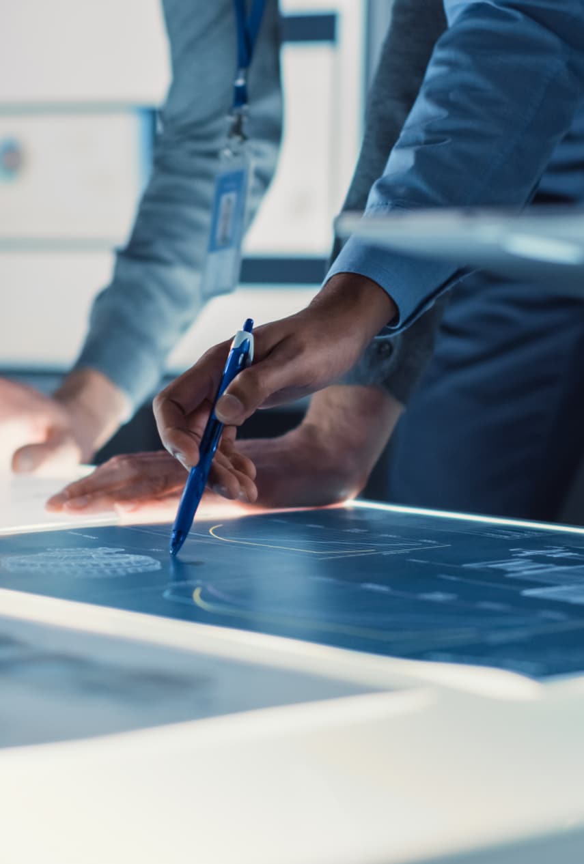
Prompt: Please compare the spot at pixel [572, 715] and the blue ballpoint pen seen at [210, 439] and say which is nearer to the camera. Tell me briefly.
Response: That would be the spot at pixel [572, 715].

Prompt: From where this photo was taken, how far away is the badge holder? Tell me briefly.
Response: The camera is 1.195 meters from the badge holder.

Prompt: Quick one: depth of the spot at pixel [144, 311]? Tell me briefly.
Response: Roughly 1.321 meters.

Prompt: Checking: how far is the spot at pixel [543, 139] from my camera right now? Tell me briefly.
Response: Depth: 0.931 meters.

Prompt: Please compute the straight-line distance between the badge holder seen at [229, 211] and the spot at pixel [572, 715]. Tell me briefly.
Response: I'd say 0.686 meters.

